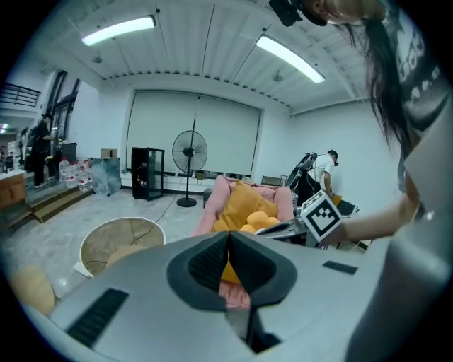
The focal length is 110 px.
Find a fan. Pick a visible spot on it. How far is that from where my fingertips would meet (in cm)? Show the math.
Where the fingertips would meet: pixel (234, 227), depth ≈ 11.0 cm
Fan: pixel (189, 150), depth ≈ 185.1 cm
Forward = object depth − fingertip depth = 185.1 − 11.0 = 174.1 cm
Right of the fingertips ≈ -69.0 cm
Down from the fingertips ≈ -57.5 cm
Distance = √(forward² + right² + down²) = √(174.1² + (-69.0)² + (-57.5)²) = 195.9 cm
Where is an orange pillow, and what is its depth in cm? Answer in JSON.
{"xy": [244, 201], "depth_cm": 67.8}
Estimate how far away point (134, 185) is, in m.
1.755
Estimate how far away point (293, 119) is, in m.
2.703
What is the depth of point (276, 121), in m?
2.663
